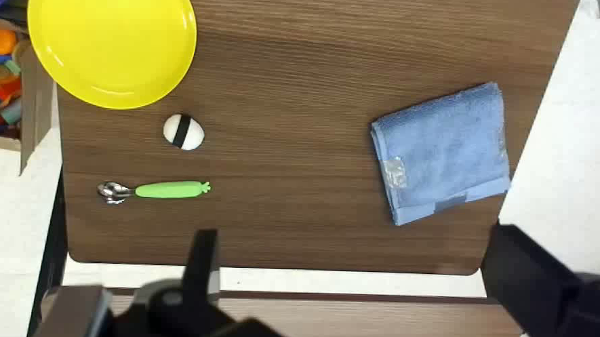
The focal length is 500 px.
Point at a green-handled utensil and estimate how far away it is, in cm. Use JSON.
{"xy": [171, 189], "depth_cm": 66.1}
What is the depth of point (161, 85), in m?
0.583
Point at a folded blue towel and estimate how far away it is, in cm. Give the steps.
Position in the image: (441, 152)
Endpoints: (381, 173), (504, 135)
Size in the image = sqrt((504 - 381)**2 + (173 - 135)**2) = 129 px
True size ~ 17.1 cm
Distance from the camera = focal length * true size / size in the image = 500 * 17.1 / 129 = 66.3 cm
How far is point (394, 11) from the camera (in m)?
0.581
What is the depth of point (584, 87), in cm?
141.2
